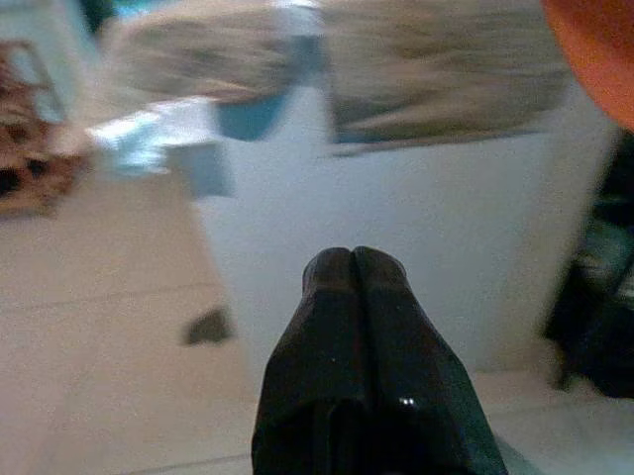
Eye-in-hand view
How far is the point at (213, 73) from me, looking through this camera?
Approximately 17.9 in
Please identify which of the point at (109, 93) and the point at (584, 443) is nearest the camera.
The point at (109, 93)
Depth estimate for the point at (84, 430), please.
Approximately 33.3 in
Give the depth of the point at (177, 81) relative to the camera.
Approximately 17.8 in
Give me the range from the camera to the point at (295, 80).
Approximately 18.7 in
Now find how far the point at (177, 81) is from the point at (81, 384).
Approximately 31.3 in
